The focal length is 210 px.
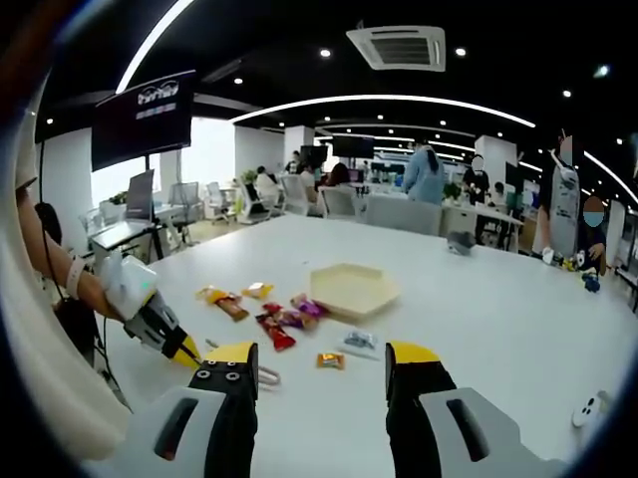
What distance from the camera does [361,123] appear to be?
5.18m

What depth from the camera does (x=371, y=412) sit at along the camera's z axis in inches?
8.13

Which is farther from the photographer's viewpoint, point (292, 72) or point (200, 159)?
point (200, 159)

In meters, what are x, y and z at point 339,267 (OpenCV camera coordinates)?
(0.044, 0.057, 0.565)

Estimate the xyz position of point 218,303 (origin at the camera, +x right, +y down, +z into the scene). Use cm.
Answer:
(-22.9, 12.5, 41.1)

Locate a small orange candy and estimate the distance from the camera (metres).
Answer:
(330,359), 0.291 metres

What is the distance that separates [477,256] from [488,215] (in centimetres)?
225.8

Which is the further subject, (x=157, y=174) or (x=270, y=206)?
(x=157, y=174)

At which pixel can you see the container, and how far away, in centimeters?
[351,289], 50.3 centimeters

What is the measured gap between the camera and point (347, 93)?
138.60 inches

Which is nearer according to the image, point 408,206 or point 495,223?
point 408,206

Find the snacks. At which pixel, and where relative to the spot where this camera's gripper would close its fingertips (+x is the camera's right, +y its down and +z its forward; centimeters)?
[285,320], offset (-8.1, 8.3, 24.6)

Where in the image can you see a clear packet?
[359, 341]

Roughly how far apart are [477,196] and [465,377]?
3.88 metres

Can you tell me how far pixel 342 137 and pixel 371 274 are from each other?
2.74 meters

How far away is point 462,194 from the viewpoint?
101.55 inches

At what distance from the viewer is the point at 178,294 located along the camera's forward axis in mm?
437

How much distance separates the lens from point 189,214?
238.4cm

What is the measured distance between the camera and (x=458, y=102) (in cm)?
252.9

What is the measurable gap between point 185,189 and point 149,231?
2.34 metres

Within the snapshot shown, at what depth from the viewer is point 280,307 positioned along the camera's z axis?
412 millimetres
